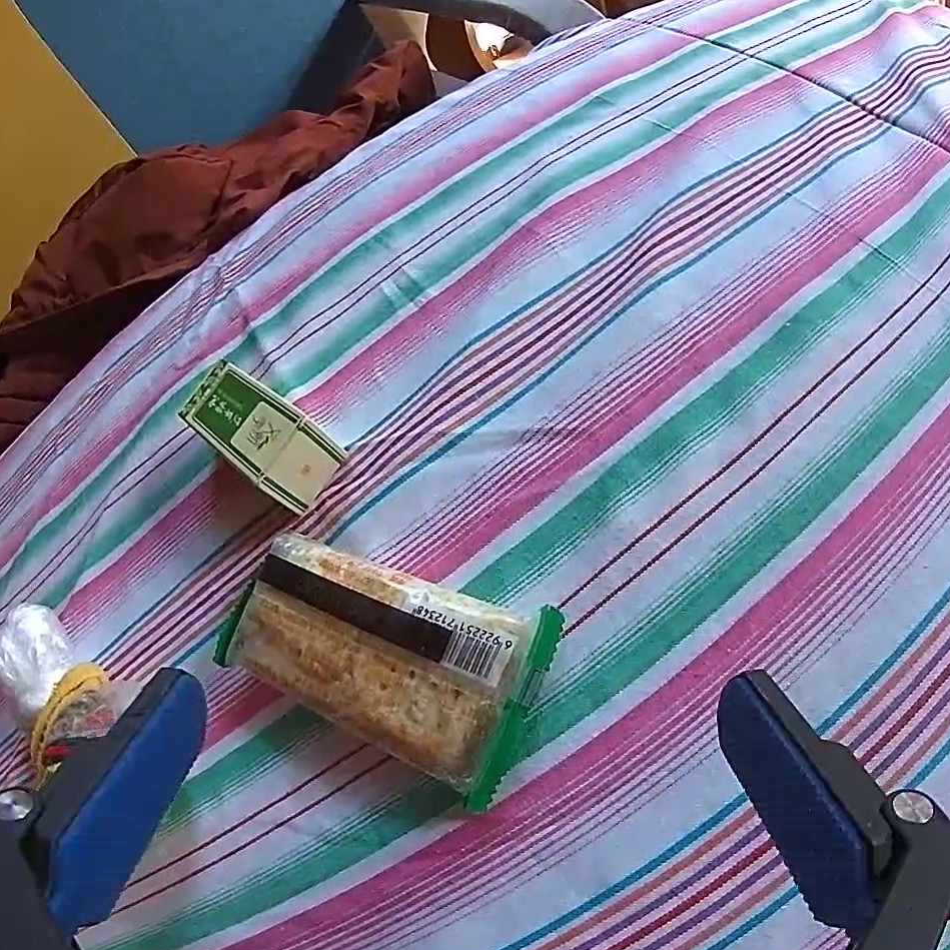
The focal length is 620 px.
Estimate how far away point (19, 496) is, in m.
0.323
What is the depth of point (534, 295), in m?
0.238
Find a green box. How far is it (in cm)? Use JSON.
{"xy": [263, 447], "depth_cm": 21.2}
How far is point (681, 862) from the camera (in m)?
0.134
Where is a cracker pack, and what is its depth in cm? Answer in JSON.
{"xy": [389, 663], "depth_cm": 17.2}
